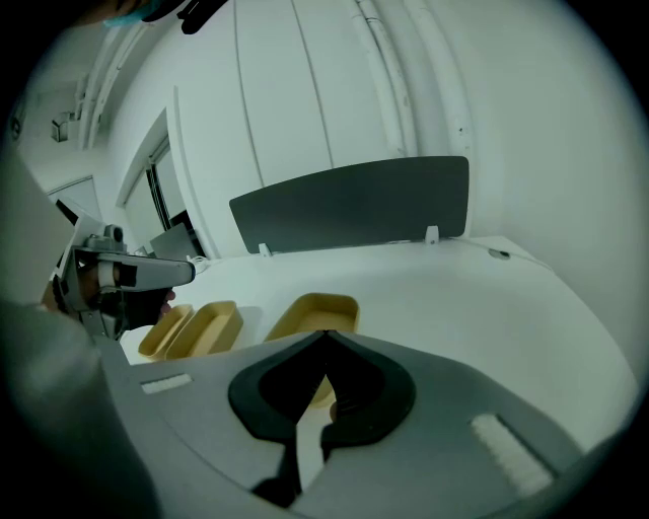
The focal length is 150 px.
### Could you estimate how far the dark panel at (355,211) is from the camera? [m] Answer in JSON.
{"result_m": 0.434}

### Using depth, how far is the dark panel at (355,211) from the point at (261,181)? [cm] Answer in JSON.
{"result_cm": 42.6}

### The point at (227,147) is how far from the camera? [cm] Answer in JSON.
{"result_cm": 52.3}

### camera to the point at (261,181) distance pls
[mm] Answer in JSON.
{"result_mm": 577}

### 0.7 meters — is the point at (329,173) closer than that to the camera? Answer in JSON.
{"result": true}

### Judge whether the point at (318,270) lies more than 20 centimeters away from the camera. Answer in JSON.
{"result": true}

